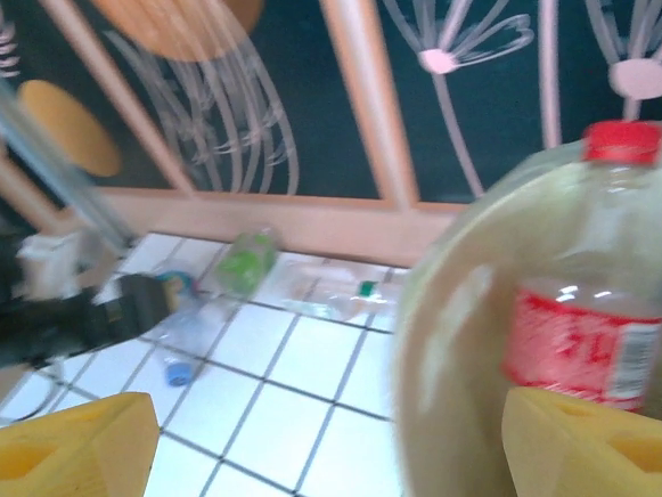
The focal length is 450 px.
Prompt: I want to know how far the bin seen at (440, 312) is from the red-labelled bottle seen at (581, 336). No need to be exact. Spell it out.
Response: fifty-nine millimetres

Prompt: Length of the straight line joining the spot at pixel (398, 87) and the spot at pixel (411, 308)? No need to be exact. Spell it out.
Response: two hundred seventy-nine millimetres

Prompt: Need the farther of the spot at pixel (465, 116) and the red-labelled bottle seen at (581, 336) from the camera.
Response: the spot at pixel (465, 116)

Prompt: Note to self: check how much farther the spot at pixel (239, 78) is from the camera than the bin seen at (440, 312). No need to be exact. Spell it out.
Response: two hundred seventy millimetres

